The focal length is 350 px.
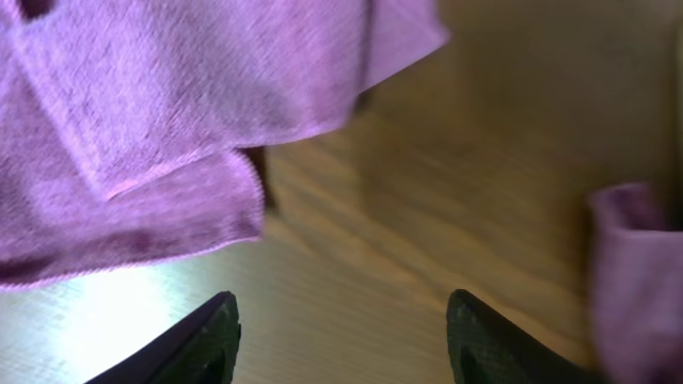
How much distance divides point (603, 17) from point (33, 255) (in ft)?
1.149

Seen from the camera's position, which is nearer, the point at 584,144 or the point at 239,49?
the point at 239,49

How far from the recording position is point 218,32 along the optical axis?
0.175 m

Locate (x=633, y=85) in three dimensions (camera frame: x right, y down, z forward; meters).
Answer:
(0.186, -0.066, 0.216)

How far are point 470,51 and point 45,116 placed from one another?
0.228 m

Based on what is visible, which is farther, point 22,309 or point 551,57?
point 551,57

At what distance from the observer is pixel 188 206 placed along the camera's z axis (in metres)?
0.186

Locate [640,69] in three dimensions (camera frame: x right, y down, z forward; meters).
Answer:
(0.191, -0.076, 0.216)

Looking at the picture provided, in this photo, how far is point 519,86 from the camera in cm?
20.6

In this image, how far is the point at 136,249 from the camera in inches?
7.24

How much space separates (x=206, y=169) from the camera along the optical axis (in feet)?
0.608

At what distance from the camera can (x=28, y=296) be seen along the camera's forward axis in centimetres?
17.9

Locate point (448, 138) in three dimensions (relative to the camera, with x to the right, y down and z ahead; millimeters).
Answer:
(65, -31, 203)

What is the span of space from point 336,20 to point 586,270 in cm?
21.9

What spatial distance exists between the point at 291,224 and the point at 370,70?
0.316ft

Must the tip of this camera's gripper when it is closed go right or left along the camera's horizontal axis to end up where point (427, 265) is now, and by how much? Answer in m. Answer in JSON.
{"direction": "right", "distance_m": 0.054}

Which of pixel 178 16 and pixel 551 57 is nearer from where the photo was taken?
pixel 178 16

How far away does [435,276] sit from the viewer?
0.209 metres

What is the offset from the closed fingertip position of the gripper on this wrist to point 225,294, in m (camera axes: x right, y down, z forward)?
(-0.029, -0.008, -0.005)

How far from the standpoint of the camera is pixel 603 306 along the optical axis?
21.6 centimetres

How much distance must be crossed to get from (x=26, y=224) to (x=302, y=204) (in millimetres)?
142

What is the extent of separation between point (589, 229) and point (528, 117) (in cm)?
8.4

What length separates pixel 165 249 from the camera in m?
0.186

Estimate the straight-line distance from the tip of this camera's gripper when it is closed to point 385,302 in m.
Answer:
0.119

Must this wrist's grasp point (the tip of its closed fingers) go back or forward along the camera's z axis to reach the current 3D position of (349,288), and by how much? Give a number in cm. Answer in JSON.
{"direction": "forward", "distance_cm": 10.8}
